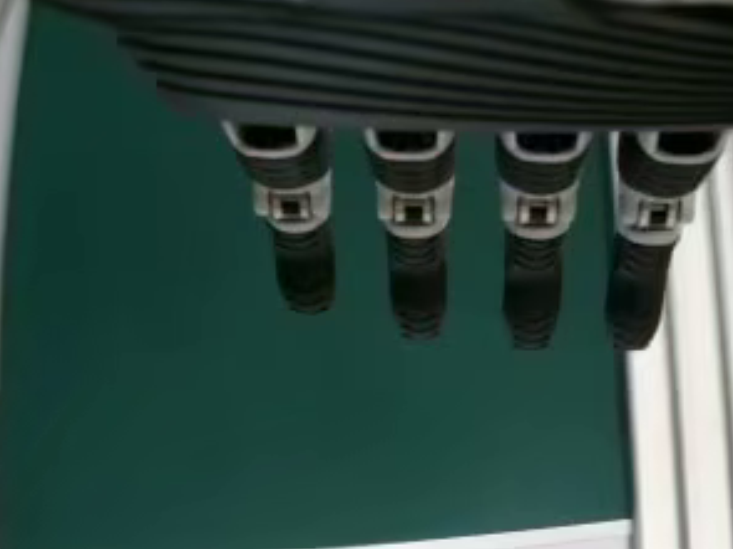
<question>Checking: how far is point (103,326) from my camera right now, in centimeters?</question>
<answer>54.8 centimeters.</answer>
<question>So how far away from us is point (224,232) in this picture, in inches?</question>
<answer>23.2 inches.</answer>
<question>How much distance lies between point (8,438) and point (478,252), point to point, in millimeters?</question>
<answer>332 millimeters.</answer>
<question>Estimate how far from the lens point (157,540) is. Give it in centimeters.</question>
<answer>54.6 centimeters.</answer>
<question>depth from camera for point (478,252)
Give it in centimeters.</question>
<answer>66.2 centimeters.</answer>
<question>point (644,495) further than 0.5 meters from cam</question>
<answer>Yes.</answer>
